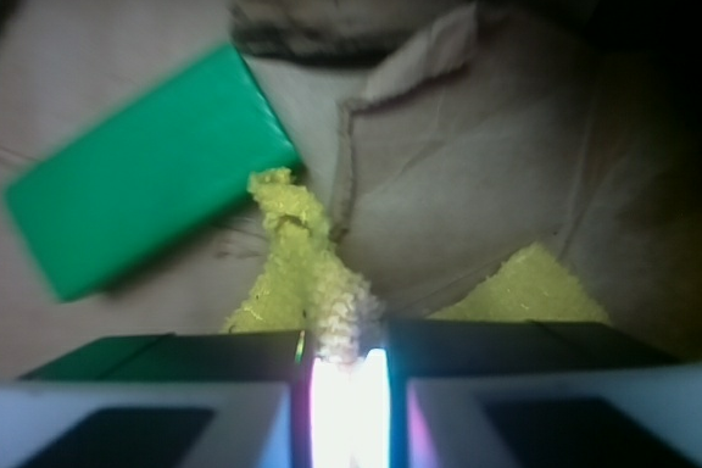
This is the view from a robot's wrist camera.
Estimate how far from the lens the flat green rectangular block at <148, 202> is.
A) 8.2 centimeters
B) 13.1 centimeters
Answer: A)
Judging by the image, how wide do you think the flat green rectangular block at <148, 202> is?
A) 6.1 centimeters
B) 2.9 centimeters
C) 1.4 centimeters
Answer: B)
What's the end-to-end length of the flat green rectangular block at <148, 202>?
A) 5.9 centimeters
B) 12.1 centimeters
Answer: A)
